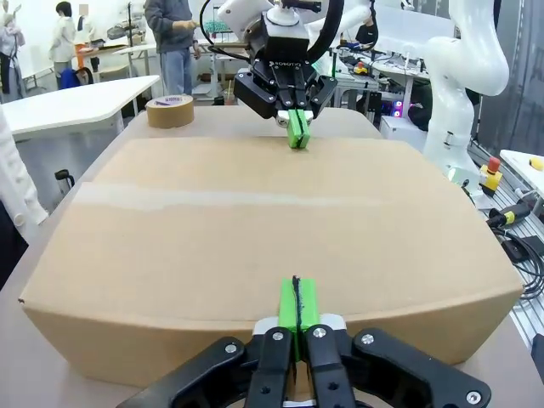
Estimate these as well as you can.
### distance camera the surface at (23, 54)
308.2 centimetres

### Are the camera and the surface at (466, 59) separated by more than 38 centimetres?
Yes

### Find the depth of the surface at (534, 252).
50.8 centimetres

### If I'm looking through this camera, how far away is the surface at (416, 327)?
16.6 centimetres

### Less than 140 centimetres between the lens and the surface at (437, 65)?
Yes

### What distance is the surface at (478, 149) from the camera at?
304.0 centimetres

